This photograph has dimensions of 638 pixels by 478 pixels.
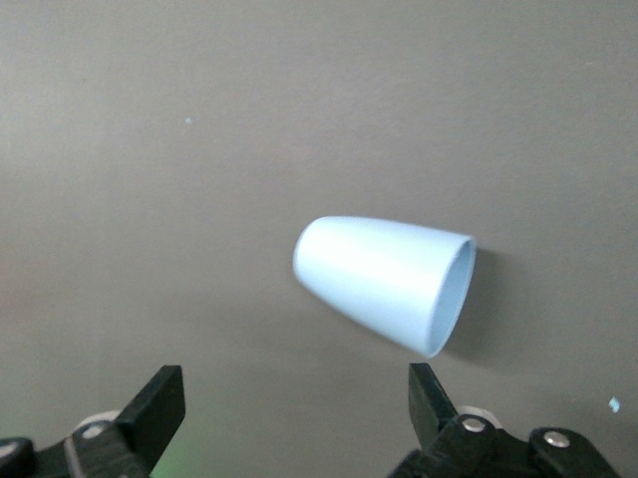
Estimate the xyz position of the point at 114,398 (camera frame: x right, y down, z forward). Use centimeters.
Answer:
(-24.9, 18.6, 45.8)

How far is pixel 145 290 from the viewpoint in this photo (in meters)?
0.425

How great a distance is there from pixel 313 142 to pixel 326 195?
1.81 inches

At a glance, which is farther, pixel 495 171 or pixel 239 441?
pixel 239 441

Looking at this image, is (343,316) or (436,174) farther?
(343,316)

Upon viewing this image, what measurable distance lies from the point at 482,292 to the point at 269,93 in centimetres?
24.1

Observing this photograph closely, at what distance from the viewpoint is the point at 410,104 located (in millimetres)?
283

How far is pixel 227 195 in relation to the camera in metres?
0.366

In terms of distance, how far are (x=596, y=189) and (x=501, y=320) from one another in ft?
0.325

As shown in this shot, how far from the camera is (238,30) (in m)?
0.355

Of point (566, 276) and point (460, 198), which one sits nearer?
point (566, 276)

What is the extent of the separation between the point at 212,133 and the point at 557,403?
35.4 cm

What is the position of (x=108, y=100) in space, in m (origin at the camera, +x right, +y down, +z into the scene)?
(-0.249, -0.167, 0.446)

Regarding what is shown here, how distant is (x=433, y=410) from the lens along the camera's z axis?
0.117 metres

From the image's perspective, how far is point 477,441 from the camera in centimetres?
9.8

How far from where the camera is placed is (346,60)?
1.001ft

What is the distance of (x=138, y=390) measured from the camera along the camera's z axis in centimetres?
43.7

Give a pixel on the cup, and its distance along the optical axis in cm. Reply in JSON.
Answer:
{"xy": [385, 282], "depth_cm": 22.4}
